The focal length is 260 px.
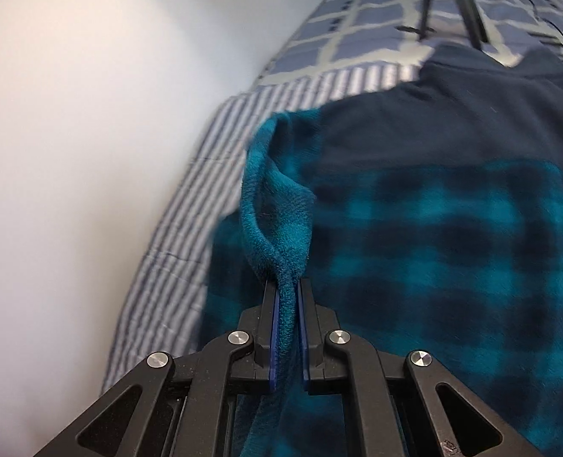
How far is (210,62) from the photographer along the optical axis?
387 millimetres

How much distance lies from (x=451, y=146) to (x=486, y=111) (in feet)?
0.233

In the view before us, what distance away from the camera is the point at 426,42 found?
0.277 metres

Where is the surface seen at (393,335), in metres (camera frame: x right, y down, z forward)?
(0.069, 0.068, 0.141)

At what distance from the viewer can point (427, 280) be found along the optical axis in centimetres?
14.6

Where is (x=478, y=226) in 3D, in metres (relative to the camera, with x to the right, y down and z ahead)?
(0.134, 0.001, 0.140)

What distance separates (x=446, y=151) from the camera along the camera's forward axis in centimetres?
17.4

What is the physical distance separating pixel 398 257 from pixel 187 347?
0.231 m

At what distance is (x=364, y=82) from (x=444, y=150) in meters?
0.166

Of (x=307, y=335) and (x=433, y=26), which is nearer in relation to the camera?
(x=307, y=335)

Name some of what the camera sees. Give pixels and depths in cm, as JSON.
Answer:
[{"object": "blue checked quilt", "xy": [370, 23], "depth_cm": 38.5}, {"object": "wall", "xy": [79, 104], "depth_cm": 25.1}]

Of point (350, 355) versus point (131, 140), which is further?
point (131, 140)

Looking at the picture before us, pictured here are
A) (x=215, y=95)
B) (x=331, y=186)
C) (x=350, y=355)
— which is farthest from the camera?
(x=215, y=95)

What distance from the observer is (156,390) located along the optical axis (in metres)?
0.054

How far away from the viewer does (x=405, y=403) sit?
5.8cm

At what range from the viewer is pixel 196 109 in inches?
15.65

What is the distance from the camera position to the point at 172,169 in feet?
1.298
